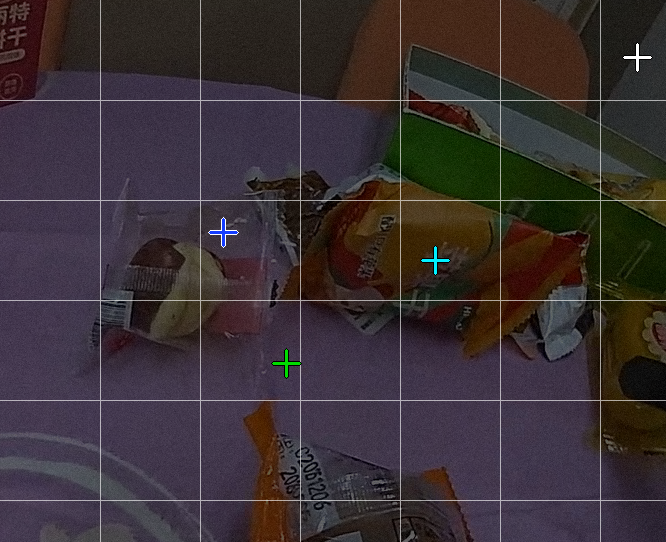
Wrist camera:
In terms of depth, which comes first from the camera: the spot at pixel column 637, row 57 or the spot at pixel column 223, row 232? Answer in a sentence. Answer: Of the spot at pixel column 637, row 57 and the spot at pixel column 223, row 232, the one in front from the camera's view is the spot at pixel column 223, row 232.
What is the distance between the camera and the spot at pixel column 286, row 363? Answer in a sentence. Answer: From where the picture was taken, the spot at pixel column 286, row 363 is about 19.7 cm away.
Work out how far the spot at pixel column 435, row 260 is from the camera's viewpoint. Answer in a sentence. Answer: The estimated depth of the spot at pixel column 435, row 260 from the camera is 19.0 cm.
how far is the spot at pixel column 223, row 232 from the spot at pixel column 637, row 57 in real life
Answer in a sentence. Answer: The straight-line distance between the spot at pixel column 637, row 57 and the spot at pixel column 223, row 232 is 115.7 cm.
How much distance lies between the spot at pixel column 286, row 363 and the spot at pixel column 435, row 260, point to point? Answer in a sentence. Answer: A straight line from the spot at pixel column 286, row 363 to the spot at pixel column 435, row 260 would be 6.4 cm long.
